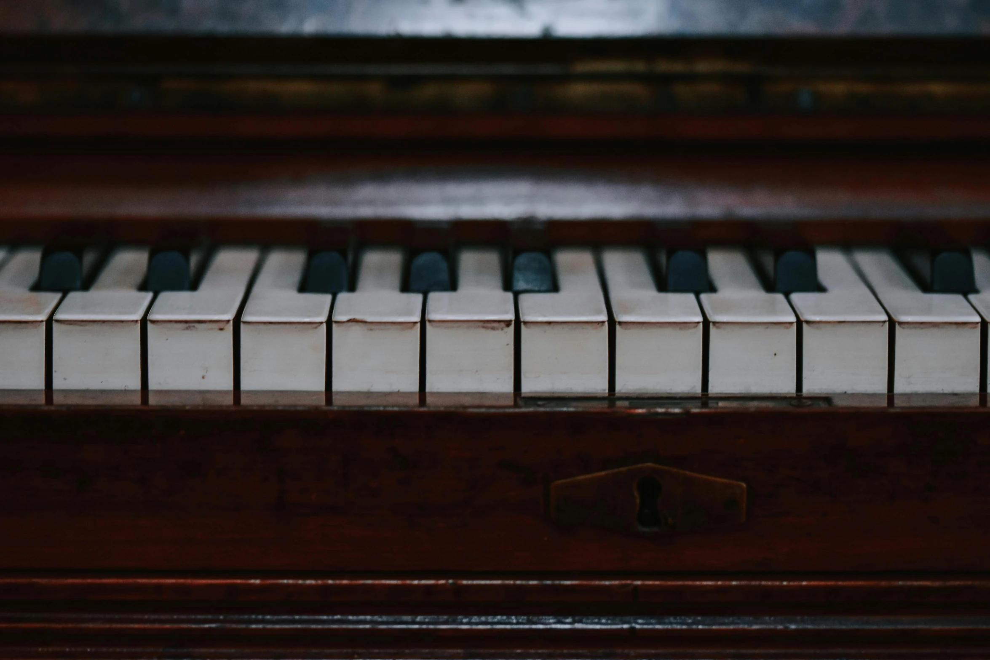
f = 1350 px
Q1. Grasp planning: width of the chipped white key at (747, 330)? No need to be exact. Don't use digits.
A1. two centimetres

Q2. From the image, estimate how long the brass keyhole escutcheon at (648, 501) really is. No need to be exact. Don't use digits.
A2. five centimetres

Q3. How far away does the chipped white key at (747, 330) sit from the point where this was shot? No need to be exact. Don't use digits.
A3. thirty-four centimetres

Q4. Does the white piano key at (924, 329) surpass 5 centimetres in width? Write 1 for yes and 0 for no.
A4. 0

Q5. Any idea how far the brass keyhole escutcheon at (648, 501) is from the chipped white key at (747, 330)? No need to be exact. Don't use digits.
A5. five centimetres

